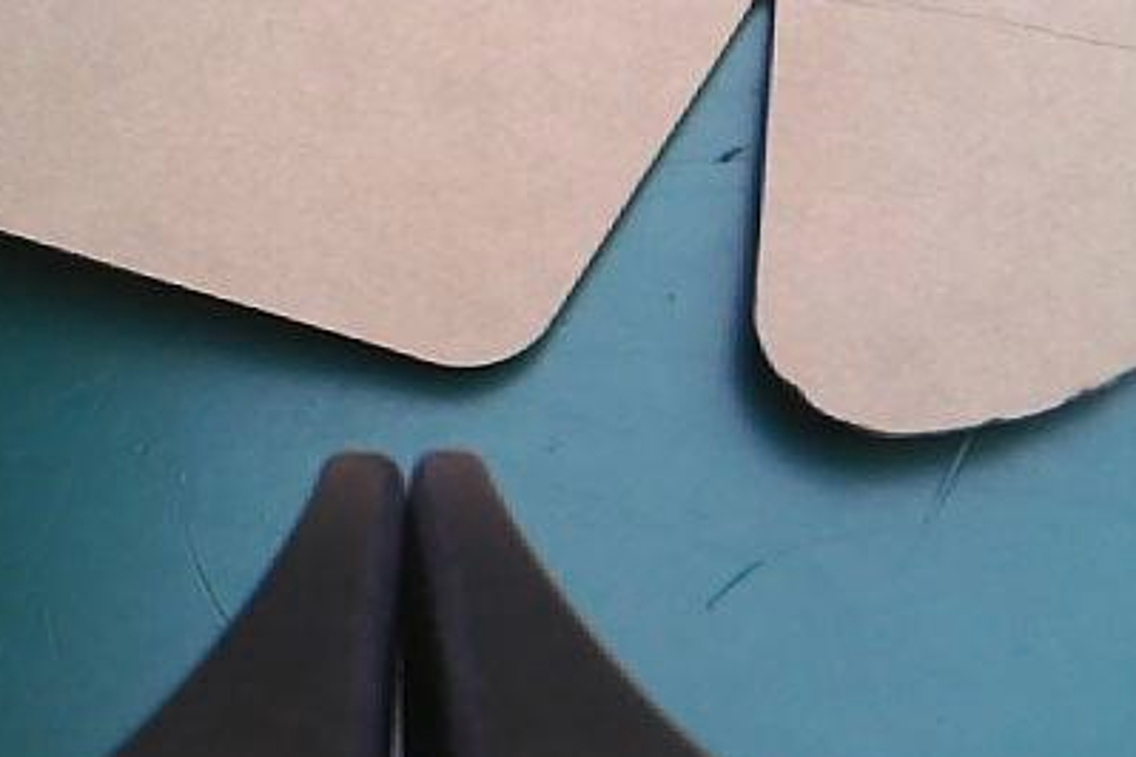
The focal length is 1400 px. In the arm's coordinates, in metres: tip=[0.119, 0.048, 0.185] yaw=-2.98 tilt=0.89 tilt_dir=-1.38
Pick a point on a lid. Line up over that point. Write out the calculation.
Lid: pixel (337, 52)
Where the gripper would land: (410, 747)
Offset right in the picture ≈ -0.015 m
Offset up in the picture ≈ 0.126 m
Picture right, in the arm's axes = (cos(yaw), sin(yaw)) = (cos(-2.98), sin(-2.98)) = (-0.987, -0.161)
Picture up, in the arm's axes = (-sin(yaw), cos(yaw)) = (0.161, -0.987)
Move = offset right × picture right + offset up × picture up = -0.015 × (-0.987, -0.161) + 0.126 × (0.161, -0.987) = (0.035, -0.122) m
Goal = tip + move = (0.119, 0.048) + (0.035, -0.122) = (0.154, -0.074) m
Length of the move = √(0.035² + (-0.122)²) = 0.127 m
Already lined up (within 0.02 m)? 0.127 ≥ 0.02, so no
